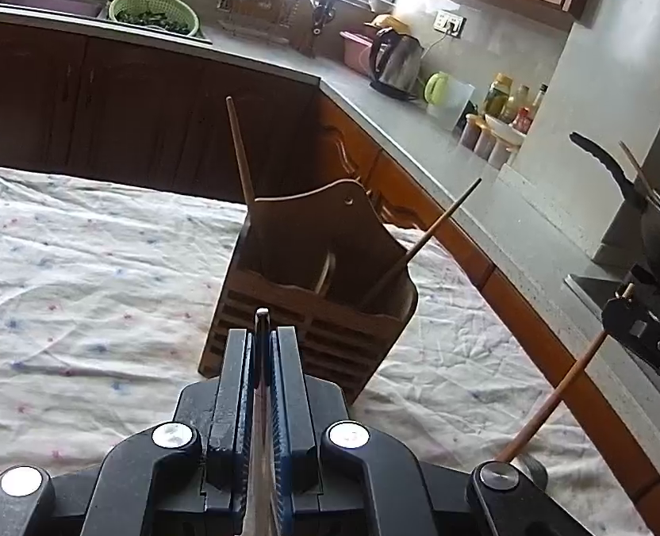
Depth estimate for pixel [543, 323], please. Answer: approx. 69.6 cm
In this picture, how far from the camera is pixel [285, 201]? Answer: approx. 39.2 cm
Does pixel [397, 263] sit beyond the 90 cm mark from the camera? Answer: nope
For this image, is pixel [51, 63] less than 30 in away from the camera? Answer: nope
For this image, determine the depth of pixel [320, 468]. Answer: approx. 7.7 cm
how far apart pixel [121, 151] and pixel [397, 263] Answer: approx. 122.3 cm
